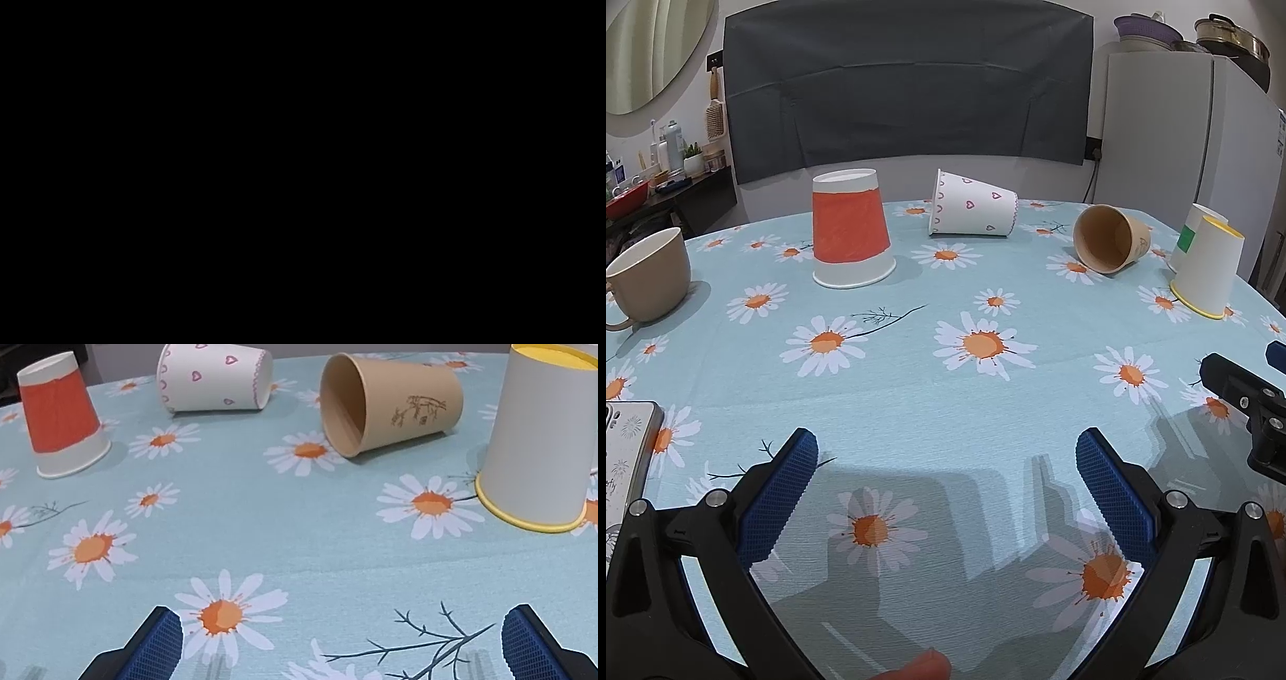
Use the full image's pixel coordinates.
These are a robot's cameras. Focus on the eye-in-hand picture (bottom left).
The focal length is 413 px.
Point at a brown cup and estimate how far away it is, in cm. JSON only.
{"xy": [392, 404], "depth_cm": 25.0}
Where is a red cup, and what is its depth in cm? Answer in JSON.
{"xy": [60, 416], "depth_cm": 26.9}
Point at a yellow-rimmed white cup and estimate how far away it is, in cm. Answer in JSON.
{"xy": [542, 440], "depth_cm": 18.9}
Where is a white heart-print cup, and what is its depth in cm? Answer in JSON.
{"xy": [215, 374], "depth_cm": 32.6}
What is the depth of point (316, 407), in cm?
35.8
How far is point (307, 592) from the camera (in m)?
0.184
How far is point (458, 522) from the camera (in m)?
0.219
